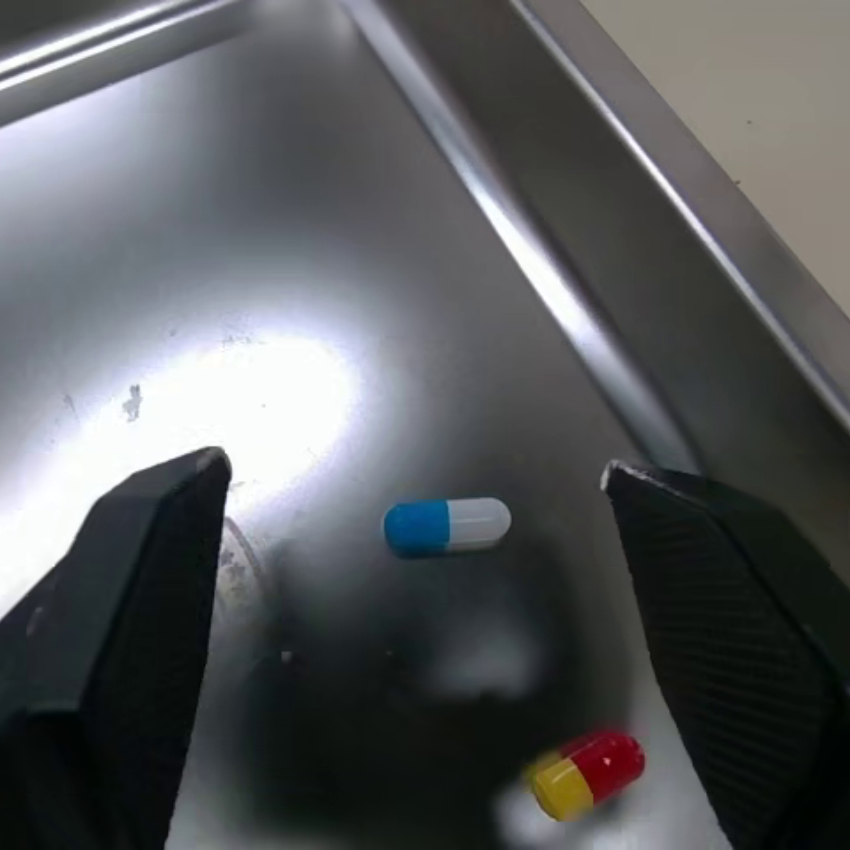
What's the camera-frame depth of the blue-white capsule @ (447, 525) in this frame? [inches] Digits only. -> 4.8
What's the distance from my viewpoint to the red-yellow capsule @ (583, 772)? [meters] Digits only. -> 0.103
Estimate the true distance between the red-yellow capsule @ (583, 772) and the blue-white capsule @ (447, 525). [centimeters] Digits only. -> 4.4
